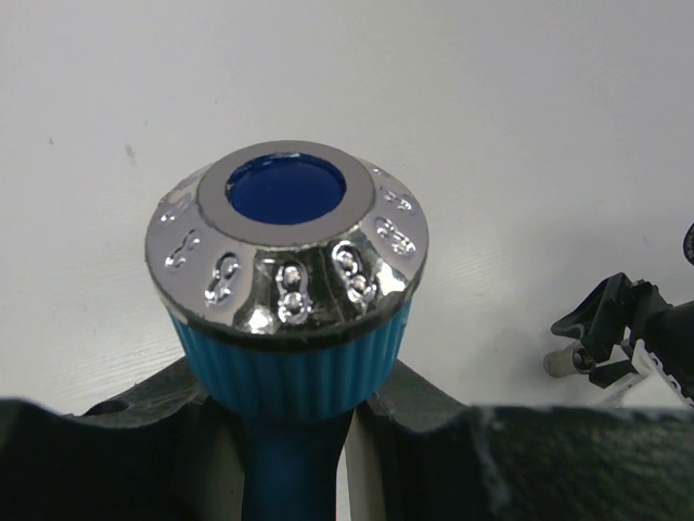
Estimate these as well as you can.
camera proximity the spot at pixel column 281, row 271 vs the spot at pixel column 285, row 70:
the spot at pixel column 281, row 271
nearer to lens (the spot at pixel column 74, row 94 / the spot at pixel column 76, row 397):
the spot at pixel column 76, row 397
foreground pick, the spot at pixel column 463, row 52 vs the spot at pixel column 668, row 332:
the spot at pixel column 668, row 332
